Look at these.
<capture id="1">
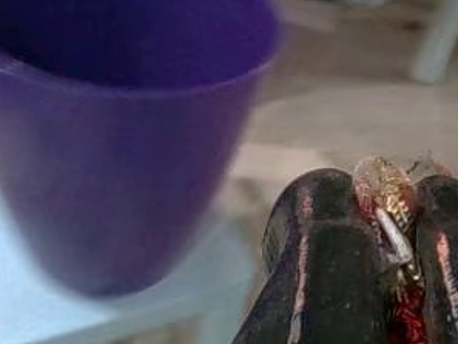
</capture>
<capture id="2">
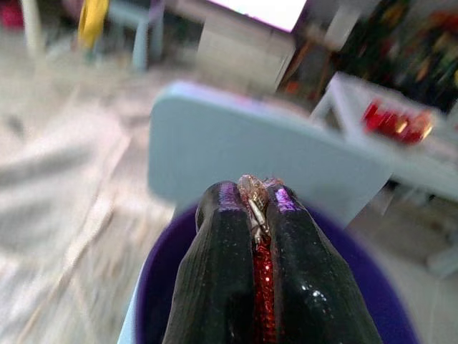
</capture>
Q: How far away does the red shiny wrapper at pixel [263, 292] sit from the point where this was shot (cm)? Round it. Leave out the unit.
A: 7
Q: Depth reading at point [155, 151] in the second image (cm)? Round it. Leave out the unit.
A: 42
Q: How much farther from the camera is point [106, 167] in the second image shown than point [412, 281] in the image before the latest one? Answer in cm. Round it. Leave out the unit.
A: 98
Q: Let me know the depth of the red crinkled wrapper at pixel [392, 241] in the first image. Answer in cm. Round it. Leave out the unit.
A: 9
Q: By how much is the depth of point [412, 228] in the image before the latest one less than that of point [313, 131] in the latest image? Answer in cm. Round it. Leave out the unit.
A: 32
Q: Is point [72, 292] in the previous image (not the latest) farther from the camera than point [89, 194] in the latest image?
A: No.
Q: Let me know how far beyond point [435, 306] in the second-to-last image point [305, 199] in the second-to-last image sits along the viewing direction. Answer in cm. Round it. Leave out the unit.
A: 2
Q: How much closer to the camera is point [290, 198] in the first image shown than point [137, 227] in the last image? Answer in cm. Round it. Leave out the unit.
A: 85
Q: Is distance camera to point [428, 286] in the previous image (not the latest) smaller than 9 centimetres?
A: Yes.
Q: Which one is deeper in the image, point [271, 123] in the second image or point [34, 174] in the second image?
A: point [34, 174] in the second image
